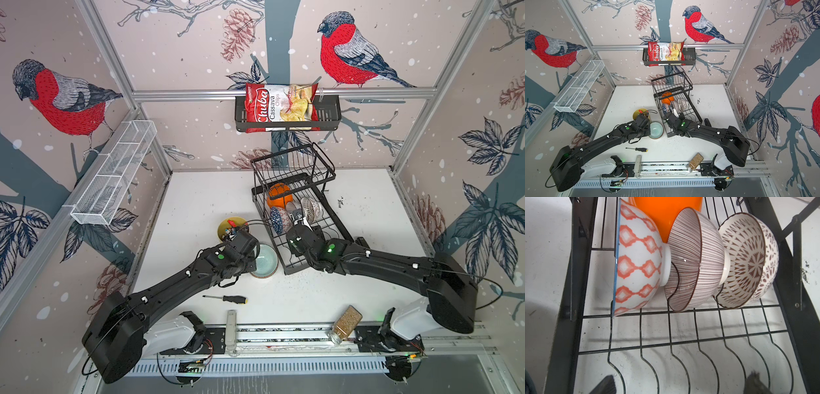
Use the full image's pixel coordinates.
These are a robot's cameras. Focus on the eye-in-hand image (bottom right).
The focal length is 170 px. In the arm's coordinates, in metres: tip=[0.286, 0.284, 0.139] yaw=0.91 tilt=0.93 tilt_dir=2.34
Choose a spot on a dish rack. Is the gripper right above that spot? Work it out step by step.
Dish rack: pixel (806, 321)
Where the gripper would land: (660, 378)
Gap right in the picture ≈ 0.181 m
Gap up in the picture ≈ 0.060 m
Picture right, in the arm's axes = (cos(yaw), sin(yaw)) = (cos(0.91), sin(0.91)) = (0.614, 0.790)
Picture up, in the arm's axes = (-sin(yaw), cos(yaw)) = (-0.790, 0.614)
Move = gap right × picture right + gap up × picture up = 0.181 × (0.614, 0.790) + 0.060 × (-0.790, 0.614) = (0.064, 0.180) m
Target = tip + move = (0.286, 0.284) + (0.064, 0.180) = (0.350, 0.464) m
Length of the move = √(0.064² + 0.180²) = 0.191 m
Lined up (within 0.02 m)? 0.191 ≥ 0.02, so no
